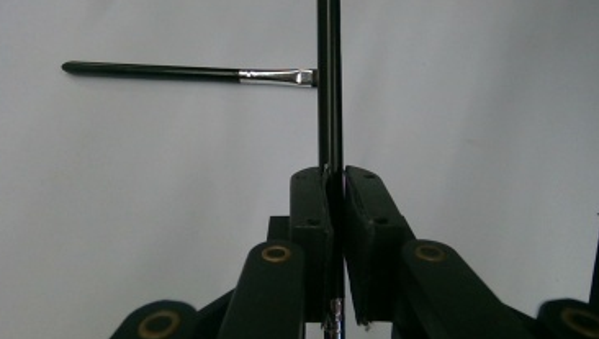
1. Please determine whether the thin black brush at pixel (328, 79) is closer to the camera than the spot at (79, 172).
yep
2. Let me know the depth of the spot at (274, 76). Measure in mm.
203 mm
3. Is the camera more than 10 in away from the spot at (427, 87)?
nope
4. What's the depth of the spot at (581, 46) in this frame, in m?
0.214 m
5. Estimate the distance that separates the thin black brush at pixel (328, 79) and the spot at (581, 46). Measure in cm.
20.9 cm
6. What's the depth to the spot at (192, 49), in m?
0.209 m
